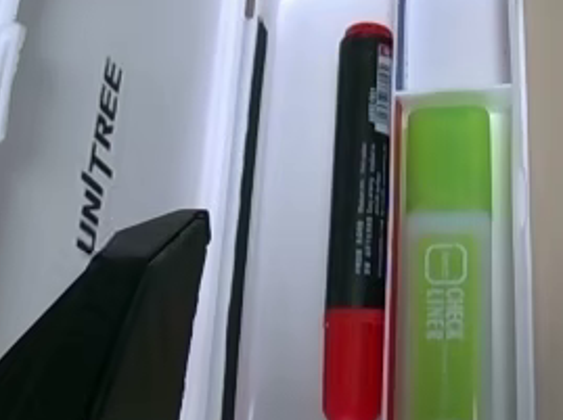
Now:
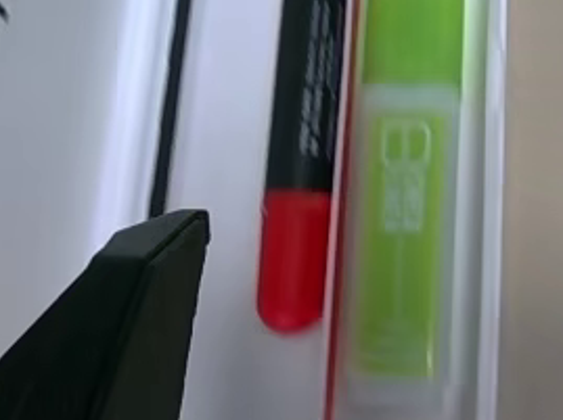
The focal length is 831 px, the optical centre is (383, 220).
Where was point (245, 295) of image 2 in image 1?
[313, 399]
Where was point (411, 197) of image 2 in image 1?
[452, 309]
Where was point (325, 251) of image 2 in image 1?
[380, 358]
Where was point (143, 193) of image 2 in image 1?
[222, 312]
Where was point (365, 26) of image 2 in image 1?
[406, 161]
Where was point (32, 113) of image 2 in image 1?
hidden
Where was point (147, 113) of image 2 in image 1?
[224, 244]
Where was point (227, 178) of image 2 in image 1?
[293, 296]
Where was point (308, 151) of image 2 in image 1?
[362, 272]
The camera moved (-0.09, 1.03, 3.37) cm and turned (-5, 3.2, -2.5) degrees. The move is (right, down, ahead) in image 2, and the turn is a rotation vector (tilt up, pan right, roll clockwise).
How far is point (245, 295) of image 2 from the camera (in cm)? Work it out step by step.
In image 1: (313, 399)
Lens distortion: small
Without the rotation = (313, 399) rotated by (5, -3.2, 2.5) degrees = (261, 321)
Shift in y = 321 - 295 = 26 px
Pixels from centre = 321 - 220 = 101 px
Depth = (focal length * move down - pixels from centre * move ahead) / shift = (831 * 1.03 - 101 * 3.37) / 26 = (855.93 - 340.37) / 26 = 515.56 / 26 = 19.8 cm
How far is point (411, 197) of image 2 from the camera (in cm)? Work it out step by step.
In image 1: (452, 309)
Lens distortion: small
Without the rotation = (452, 309) rotated by (5, -3.2, 2.5) degrees = (403, 238)
Shift in y = 238 - 197 = 41 px
Pixels from centre = 238 - 220 = 18 px
Depth = (focal length * move down - pixels from centre * move ahead) / shift = (831 * 1.03 - 18 * 3.37) / 41 = (855.93 - 60.66) / 41 = 795.27 / 41 = 19.4 cm
